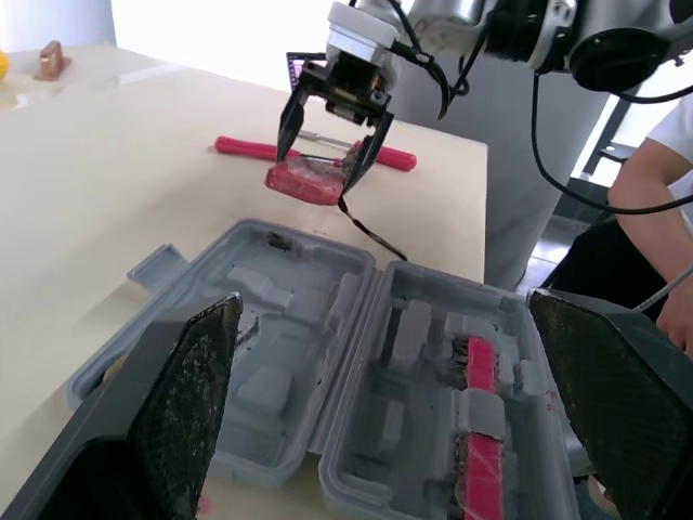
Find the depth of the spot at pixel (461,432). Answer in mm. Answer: That's 224 millimeters.
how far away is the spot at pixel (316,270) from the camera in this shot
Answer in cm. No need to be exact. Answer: It's roughly 32 centimeters from the lens.
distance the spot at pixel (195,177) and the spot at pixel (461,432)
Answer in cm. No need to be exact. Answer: I get 34 centimeters.
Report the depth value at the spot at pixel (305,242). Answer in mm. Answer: The camera is 340 millimeters from the spot at pixel (305,242).
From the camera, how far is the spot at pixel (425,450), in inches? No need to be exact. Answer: Around 9 inches.
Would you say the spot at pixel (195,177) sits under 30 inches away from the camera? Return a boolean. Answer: True
